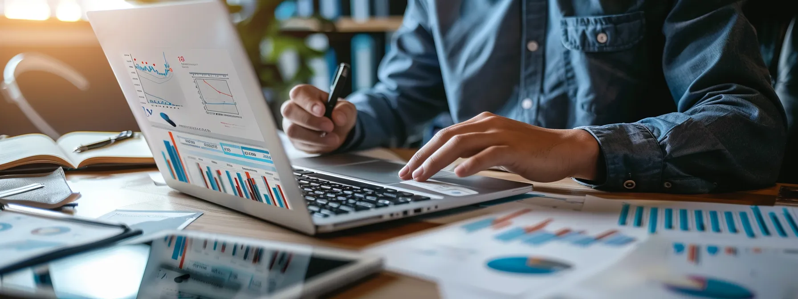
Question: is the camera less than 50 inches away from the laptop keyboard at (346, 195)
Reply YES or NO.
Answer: YES.

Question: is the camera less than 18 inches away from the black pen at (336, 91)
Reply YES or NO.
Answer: NO.

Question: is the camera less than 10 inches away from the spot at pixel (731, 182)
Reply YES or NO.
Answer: NO.

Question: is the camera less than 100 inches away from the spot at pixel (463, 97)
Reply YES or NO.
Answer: YES.

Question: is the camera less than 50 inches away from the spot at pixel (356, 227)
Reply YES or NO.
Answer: YES.

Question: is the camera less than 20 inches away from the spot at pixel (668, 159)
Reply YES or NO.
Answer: NO.

